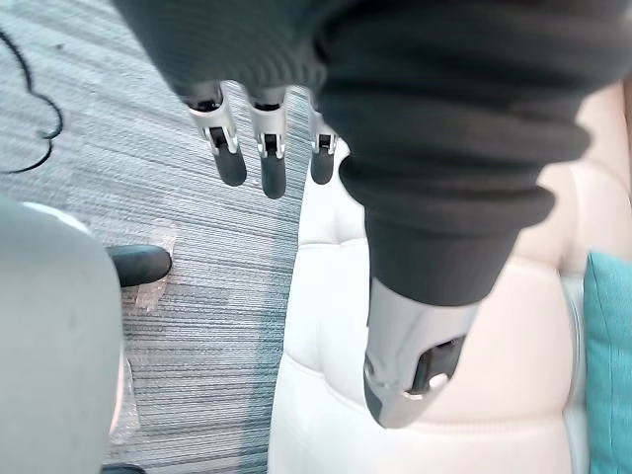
In camera coordinates, the point at 520,229 has a depth of 5.8 centimetres.
The depth of the point at 330,360 exceeds that of the point at 270,23 by 36.4 centimetres.
Between the point at 443,173 and the point at 332,139, the distance is 11.4 centimetres.
